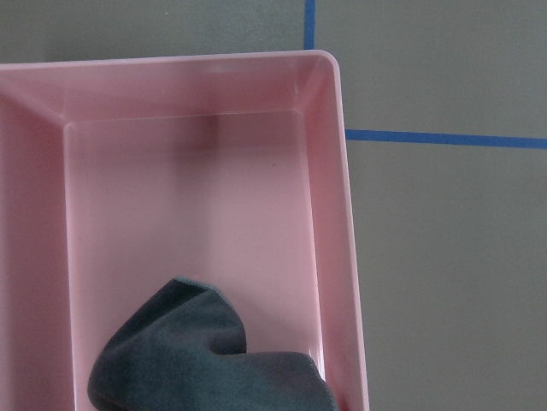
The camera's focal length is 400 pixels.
Out of the point at (x=399, y=68) and the point at (x=331, y=60), which is closer in? Return JSON. Answer: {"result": "point at (x=331, y=60)"}
Give me the direct distance from the pink plastic bin @ (x=329, y=214) to the dark grey cloth @ (x=208, y=359). (in centimeters) Return JSON. Answer: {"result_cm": 14.3}
Camera distance of the pink plastic bin @ (x=329, y=214)? (in centimeters) Return JSON. Answer: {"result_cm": 32.0}
Tell me the distance between the camera and the dark grey cloth @ (x=208, y=359). (in centimeters) Return JSON. Answer: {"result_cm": 28.7}
The point at (x=258, y=337) further away than the point at (x=161, y=79)? Return JSON. Answer: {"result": true}
